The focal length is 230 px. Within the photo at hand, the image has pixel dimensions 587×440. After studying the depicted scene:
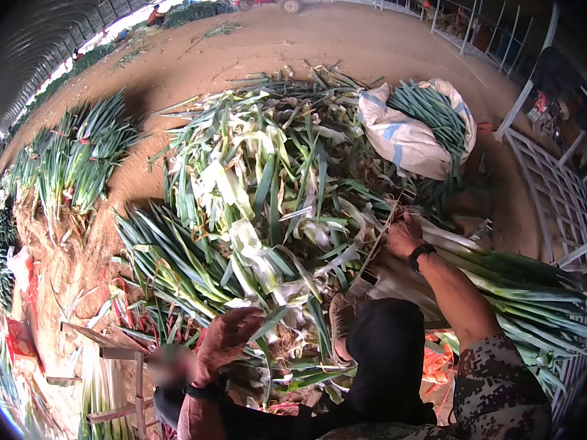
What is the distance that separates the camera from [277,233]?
0.769m

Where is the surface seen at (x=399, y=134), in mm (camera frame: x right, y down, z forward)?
(466, -375, 861)

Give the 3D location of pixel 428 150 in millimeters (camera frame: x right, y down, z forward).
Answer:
(581, -299, 811)

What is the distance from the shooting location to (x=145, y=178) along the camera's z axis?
109.8 centimetres

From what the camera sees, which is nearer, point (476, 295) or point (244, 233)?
point (476, 295)

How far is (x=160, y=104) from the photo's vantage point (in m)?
1.488

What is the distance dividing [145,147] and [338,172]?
49.86 inches

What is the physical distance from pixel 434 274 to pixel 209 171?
78.0 cm

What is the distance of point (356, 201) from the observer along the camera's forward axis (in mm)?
894

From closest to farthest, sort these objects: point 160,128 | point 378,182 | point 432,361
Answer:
1. point 432,361
2. point 378,182
3. point 160,128

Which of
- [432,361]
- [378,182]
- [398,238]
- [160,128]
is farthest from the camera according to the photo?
[160,128]

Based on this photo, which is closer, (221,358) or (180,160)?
(221,358)

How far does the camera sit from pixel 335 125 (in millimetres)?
1086

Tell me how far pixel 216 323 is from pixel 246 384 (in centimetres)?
50.8

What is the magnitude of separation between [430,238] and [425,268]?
211 mm

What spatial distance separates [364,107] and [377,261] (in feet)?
2.551

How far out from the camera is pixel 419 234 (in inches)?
18.67

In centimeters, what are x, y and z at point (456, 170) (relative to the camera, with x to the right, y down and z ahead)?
(79.3, -23.9, 86.8)

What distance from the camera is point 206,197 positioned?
0.835 metres

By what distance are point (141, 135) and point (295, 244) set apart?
1383mm

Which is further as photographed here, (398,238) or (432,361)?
(432,361)

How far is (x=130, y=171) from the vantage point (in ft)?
3.716

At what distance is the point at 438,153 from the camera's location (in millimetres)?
815
